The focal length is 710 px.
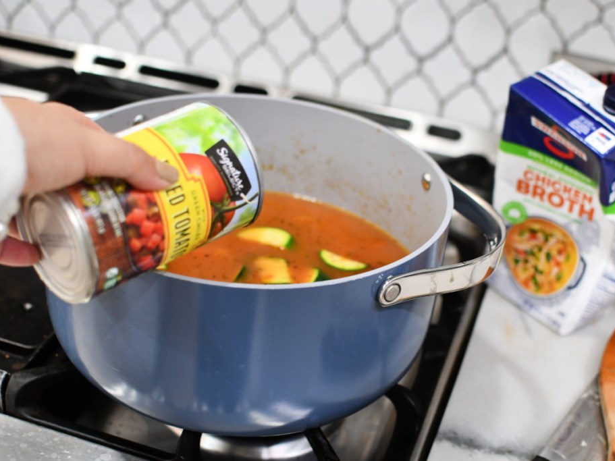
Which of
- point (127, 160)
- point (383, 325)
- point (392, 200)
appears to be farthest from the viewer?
point (392, 200)

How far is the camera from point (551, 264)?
0.80 m

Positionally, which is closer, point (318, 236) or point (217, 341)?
point (217, 341)

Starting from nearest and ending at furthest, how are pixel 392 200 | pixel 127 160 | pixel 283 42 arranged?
1. pixel 127 160
2. pixel 392 200
3. pixel 283 42

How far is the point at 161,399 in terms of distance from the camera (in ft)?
1.83

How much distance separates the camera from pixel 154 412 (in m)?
0.58

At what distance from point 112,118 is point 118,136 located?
0.19 meters

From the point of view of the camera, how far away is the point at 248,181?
1.74 ft

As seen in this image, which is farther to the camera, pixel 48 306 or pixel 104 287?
pixel 48 306

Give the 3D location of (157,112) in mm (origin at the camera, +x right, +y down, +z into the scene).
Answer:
(-151, -119, 722)

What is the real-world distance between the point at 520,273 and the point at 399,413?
244mm

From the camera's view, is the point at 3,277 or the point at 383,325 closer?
the point at 383,325

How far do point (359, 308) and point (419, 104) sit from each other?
56 centimetres

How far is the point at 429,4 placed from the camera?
3.10 ft

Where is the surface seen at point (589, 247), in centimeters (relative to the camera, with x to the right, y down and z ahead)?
(30, 2, 76)

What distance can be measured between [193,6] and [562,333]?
0.67 meters

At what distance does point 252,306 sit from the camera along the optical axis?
1.62ft

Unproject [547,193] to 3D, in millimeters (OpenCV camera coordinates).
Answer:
(262, -40, 776)

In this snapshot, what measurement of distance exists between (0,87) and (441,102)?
2.12ft

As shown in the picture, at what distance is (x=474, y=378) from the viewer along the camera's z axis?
2.39 feet

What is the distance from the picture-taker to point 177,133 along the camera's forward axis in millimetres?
507

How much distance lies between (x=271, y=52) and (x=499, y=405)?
598 millimetres

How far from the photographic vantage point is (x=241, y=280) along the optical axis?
71cm
